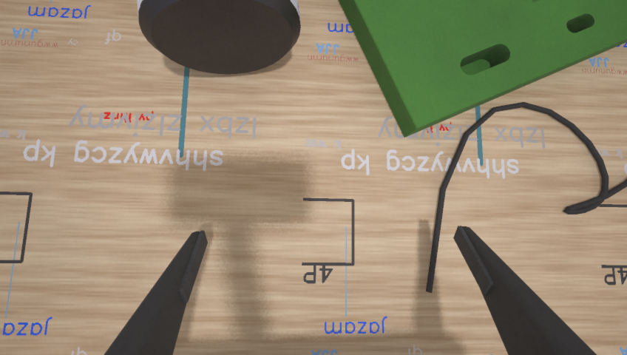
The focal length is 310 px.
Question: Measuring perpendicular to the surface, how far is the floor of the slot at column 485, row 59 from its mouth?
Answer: 0.6 inches

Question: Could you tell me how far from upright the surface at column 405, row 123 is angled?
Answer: 0 deg

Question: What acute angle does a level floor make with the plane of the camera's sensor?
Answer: 8 deg

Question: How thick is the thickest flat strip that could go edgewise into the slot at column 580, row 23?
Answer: 0.3 inches

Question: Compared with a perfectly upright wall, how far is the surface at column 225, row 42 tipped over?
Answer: 0 deg

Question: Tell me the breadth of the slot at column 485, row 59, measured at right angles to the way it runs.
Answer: 0.4 inches

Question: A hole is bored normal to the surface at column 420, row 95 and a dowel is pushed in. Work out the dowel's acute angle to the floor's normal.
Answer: 0 deg

